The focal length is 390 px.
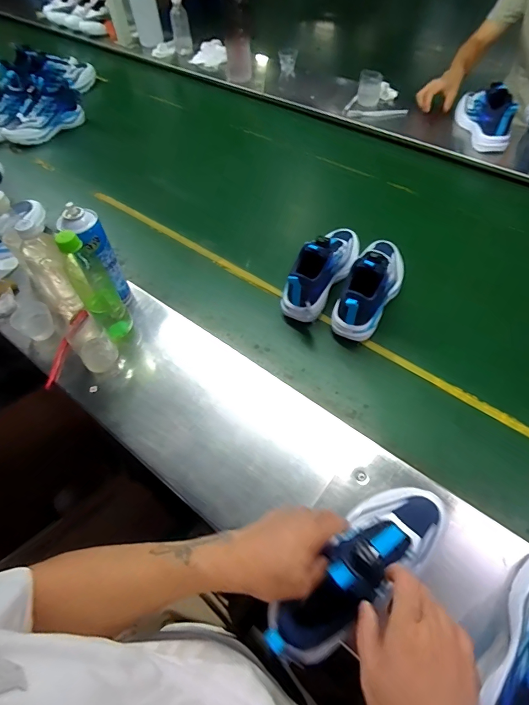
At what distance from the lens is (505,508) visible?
0.55 meters

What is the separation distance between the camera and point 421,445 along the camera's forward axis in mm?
612

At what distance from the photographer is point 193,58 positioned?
142.8 centimetres

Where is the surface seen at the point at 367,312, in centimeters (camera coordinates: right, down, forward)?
(18.0, -7.0, 69.2)

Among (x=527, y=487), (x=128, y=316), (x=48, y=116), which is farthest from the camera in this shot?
(x=48, y=116)

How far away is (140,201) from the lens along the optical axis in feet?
3.77

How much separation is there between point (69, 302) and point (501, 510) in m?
0.81

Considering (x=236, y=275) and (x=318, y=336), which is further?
(x=236, y=275)

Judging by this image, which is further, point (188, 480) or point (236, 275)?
point (236, 275)

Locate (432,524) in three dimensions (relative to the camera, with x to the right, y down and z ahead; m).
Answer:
(0.197, 0.202, 0.462)

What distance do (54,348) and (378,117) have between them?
3.413 feet

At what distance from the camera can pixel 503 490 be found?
1.847ft

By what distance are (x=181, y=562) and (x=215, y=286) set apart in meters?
0.57

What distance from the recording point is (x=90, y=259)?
63.7cm

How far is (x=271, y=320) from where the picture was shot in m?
0.77

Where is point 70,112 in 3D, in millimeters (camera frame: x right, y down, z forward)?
(-604, -750, 1230)

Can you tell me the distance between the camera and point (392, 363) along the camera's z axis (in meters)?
0.69

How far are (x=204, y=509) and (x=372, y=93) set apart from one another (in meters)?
1.21

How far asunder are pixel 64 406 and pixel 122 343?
312mm

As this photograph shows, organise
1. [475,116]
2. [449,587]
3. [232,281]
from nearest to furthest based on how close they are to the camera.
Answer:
[449,587]
[232,281]
[475,116]

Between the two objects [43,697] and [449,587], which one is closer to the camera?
[43,697]

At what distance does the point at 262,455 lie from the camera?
0.58 m
